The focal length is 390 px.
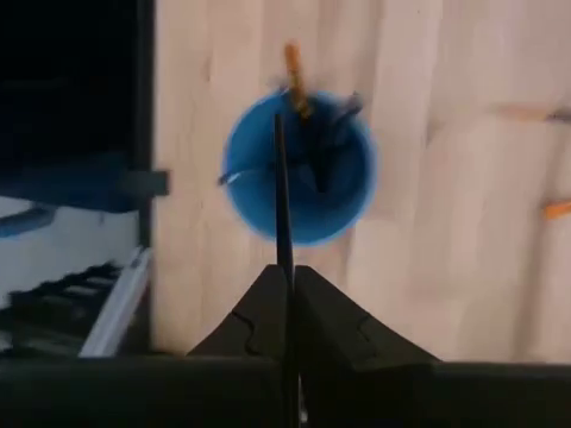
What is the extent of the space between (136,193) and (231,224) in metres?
0.101

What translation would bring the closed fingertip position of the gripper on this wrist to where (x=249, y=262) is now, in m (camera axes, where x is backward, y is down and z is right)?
(-0.252, 0.026, -0.037)

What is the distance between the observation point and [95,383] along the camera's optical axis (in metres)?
0.033

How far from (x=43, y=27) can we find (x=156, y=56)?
0.369 metres

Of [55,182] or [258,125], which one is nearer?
[258,125]

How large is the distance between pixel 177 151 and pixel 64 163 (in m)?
0.440

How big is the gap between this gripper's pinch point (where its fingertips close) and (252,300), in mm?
31

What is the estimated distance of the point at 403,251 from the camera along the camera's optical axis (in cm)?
32.4

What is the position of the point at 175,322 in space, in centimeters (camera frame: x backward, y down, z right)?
(-39.3, 11.4, -11.5)

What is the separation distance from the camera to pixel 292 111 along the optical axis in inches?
8.44

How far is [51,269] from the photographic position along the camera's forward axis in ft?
4.330

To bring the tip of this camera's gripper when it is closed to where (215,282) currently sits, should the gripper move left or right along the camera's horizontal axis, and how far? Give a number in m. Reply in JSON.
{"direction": "left", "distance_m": 0.071}

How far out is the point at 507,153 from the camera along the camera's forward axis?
295 millimetres

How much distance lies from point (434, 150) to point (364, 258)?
4.06 inches

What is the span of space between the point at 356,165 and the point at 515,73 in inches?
6.14

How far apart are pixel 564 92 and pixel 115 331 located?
405mm

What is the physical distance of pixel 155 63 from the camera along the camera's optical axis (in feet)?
1.155

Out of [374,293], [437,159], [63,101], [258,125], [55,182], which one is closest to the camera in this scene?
[258,125]

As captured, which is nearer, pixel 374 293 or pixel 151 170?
pixel 374 293

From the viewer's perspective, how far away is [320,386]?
73mm

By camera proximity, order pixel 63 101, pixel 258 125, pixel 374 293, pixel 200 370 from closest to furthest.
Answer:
pixel 200 370 < pixel 258 125 < pixel 374 293 < pixel 63 101

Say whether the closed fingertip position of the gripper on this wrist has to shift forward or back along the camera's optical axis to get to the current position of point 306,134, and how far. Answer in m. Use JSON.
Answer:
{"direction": "forward", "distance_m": 0.114}

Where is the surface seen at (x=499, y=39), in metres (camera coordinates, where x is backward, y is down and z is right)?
(-0.284, -0.124, 0.151)

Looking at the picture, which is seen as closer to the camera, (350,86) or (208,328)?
(350,86)

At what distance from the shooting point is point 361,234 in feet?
1.086

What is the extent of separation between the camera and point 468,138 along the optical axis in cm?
29.9

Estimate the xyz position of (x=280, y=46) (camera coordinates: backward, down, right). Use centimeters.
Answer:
(-32.2, -13.9, -0.5)
